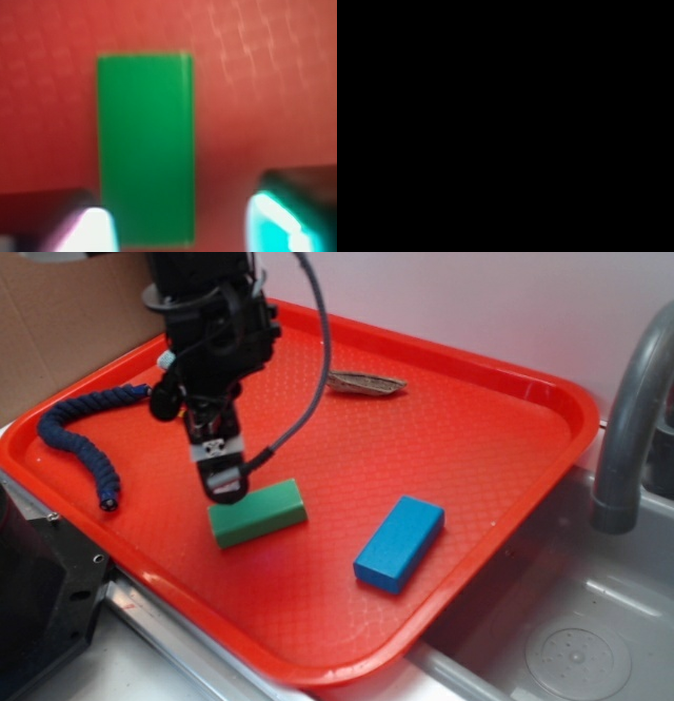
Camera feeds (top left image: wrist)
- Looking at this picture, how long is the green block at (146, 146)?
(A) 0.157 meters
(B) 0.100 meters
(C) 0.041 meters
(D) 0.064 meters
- (D) 0.064 meters
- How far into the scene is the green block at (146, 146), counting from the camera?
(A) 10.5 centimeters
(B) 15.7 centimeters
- (A) 10.5 centimeters
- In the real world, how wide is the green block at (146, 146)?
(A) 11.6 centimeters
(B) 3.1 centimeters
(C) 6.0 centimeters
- (B) 3.1 centimeters
